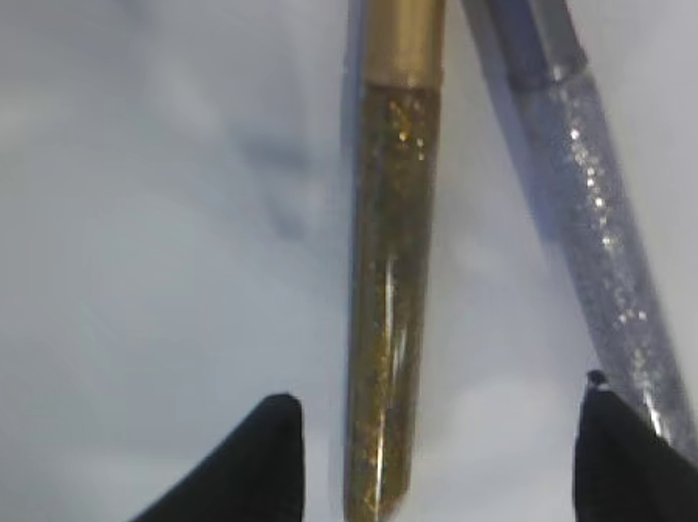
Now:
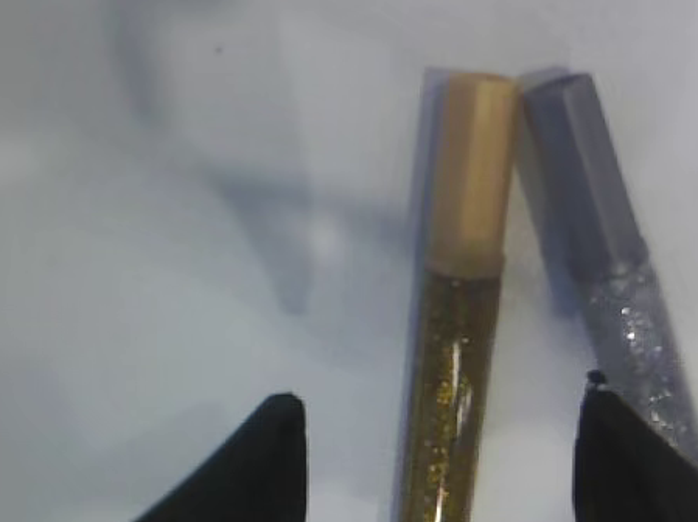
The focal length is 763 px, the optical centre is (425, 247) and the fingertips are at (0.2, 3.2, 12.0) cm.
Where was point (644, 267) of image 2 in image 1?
[582, 74]
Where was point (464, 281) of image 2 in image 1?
[400, 92]
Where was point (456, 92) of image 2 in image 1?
out of view
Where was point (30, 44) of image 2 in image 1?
out of view
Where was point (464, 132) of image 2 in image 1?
out of view
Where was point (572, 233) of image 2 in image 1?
[509, 40]
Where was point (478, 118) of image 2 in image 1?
out of view
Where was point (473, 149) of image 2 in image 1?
out of view
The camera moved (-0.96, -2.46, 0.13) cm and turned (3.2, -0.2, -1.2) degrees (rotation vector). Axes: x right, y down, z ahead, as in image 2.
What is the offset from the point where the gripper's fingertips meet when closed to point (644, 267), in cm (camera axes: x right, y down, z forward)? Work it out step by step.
Match in image 1: (582, 74)
Lens distortion: small
Without the rotation = (582, 74) rotated by (-3.2, 0.2, 1.2) degrees = (586, 121)
Parallax in y = 121 − 267 = -146 px
Pixels from centre = 121 − 247 = -126 px
Depth = (focal length × move down − pixels from centre × move ahead) / parallax = (763 × (-2.46) − (-126) × 0.13) / (-146) = (-1876.98 − (-16.38)) / (-146) = -1860.6 / (-146) = 12.7 cm
Right of the camera = (x − centre x) × depth / focal length = (644 − 425) × 12.7 / 763 = 3.6 cm
Down from the camera = (y − centre y) × depth / focal length = (267 − 247) × 12.7 / 763 = 0.3 cm
Offset = (right, down, depth) − fingertips = (3.6, 0.3, 12.7) − (0.2, 3.2, 12.0) = (3.4, -2.9, 0.7) cm
Between the fingers? no
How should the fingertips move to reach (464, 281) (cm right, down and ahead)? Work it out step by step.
Match in image 1: (400, 92)
Lens distortion: small
Without the rotation = (400, 92) rotated by (-3.2, 0.2, 1.2) degrees = (406, 135)
Parallax in y = 135 − 281 = -146 px
Pixels from centre = 135 − 247 = -112 px
Depth = (focal length × move down − pixels from centre × move ahead) / parallax = (763 × (-2.46) − (-112) × 0.13) / (-146) = (-1876.98 − (-14.56)) / (-146) = -1862.42 / (-146) = 12.8 cm
Right of the camera = (x − centre x) × depth / focal length = (464 − 425) × 12.8 / 763 = 0.7 cm
Down from the camera = (y − centre y) × depth / focal length = (281 − 247) × 12.8 / 763 = 0.6 cm
Offset = (right, down, depth) − fingertips = (0.7, 0.6, 12.8) − (0.2, 3.2, 12.0) = (0.5, -2.6, 0.8) cm
Between the fingers? no
